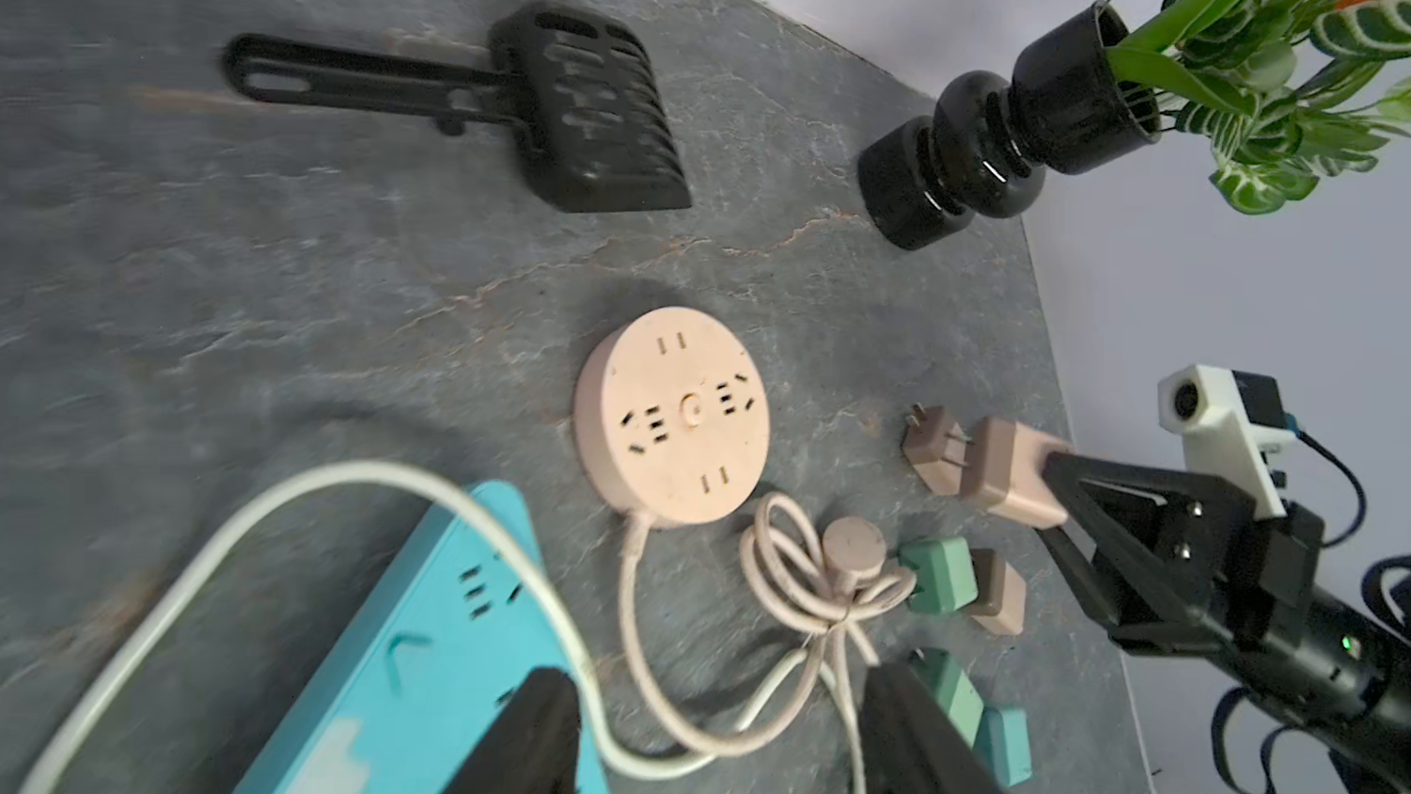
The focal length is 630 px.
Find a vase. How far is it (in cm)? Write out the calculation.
Pixel: (961, 166)
Edge pixels: (971, 72), (1037, 194)
Apparent size = sqrt((1037 - 971)**2 + (194 - 72)**2) = 139 px
Real size ~ 9.2 cm
Depth = focal length * real size / apparent size = 630 * 9.2 / 139 = 41.7 cm
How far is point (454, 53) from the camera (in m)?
0.310
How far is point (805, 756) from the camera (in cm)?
33.2
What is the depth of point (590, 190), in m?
0.305
